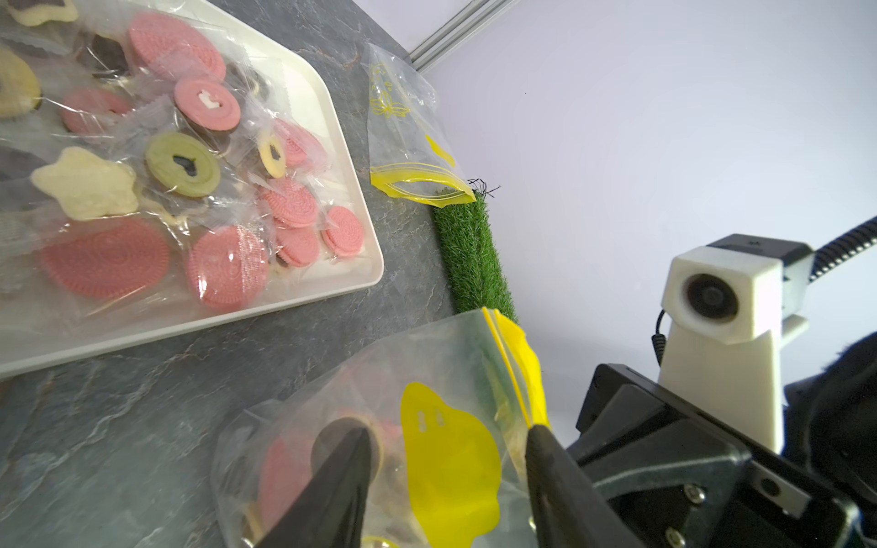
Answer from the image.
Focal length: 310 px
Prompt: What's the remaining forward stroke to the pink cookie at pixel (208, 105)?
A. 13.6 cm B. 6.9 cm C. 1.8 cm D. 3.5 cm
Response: A.

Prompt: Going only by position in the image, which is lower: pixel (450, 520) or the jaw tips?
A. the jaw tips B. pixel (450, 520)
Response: B.

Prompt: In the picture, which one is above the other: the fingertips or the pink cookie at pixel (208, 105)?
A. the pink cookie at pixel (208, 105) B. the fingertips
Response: A.

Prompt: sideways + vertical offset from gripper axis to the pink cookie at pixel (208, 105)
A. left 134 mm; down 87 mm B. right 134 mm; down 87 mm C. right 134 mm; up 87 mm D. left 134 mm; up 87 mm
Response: D.

